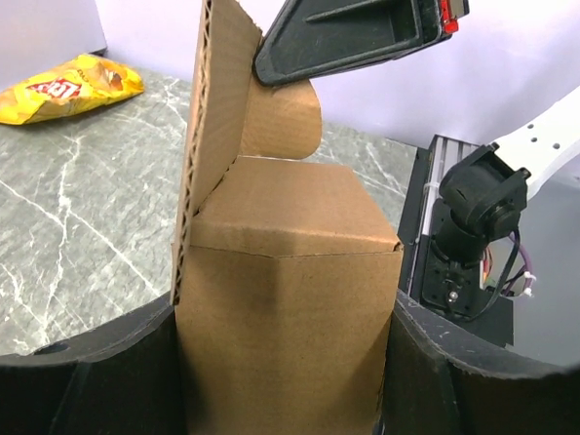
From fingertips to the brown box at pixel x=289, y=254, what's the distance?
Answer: 5.6 centimeters
